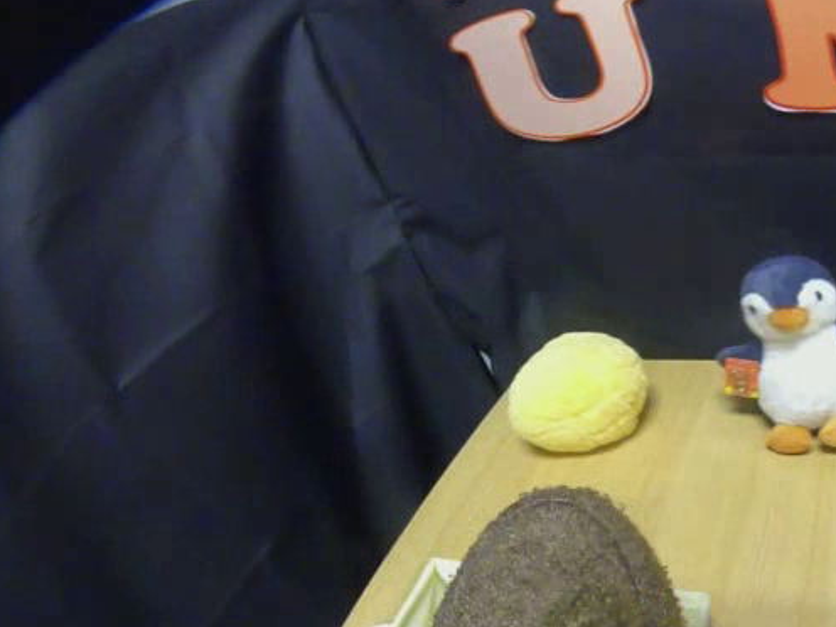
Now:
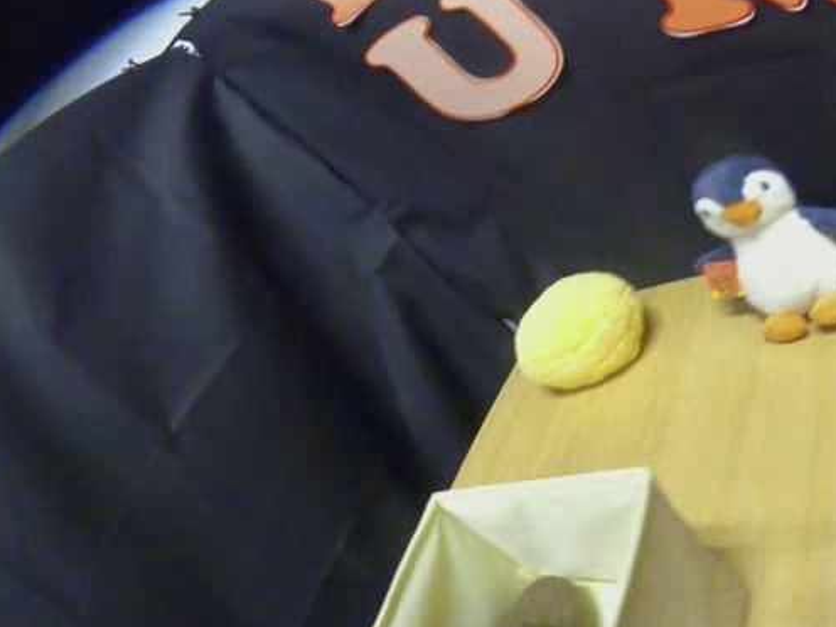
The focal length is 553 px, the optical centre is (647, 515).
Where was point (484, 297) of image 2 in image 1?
[468, 324]
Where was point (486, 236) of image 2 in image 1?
[491, 262]
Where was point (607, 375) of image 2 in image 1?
[598, 446]
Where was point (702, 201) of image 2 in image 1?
[751, 295]
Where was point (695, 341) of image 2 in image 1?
[693, 430]
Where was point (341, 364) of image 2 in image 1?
[305, 360]
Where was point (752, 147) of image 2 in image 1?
[802, 242]
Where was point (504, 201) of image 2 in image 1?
[525, 231]
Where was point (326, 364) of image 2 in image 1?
[291, 356]
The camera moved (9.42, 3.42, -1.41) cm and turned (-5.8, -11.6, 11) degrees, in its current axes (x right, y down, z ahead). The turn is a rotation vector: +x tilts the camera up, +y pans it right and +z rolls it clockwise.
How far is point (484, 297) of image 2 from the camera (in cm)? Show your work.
In image 1: (468, 324)
Lens distortion: too large to triangulate
Depth ≈ 101.2 cm
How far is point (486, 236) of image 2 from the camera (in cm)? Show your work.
In image 1: (491, 262)
Lens distortion: too large to triangulate
Depth ≈ 89.6 cm
